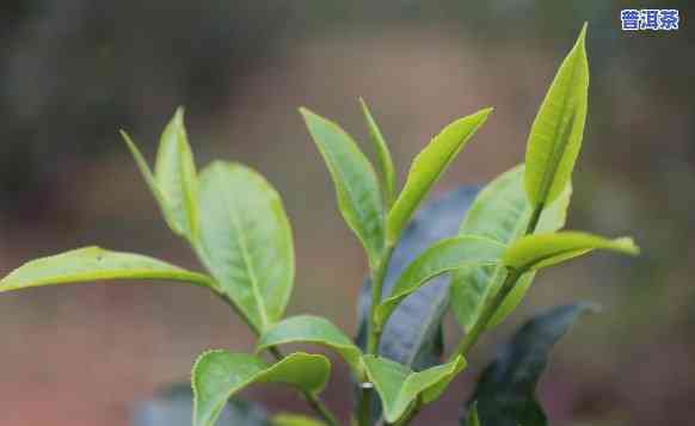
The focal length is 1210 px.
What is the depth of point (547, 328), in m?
0.346
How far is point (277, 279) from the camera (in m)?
0.342
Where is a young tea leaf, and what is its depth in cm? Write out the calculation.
Location: (559, 128)
Edge pixels: (535, 207), (585, 25)
Size in the image = √((585 − 535)² + (207 − 25)²) = 189 px
Real size ≈ 4.4 cm
Distance = focal length × real size ÷ size in the image = 1210 × 4.4 ÷ 189 = 28.2 cm
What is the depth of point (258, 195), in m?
0.358
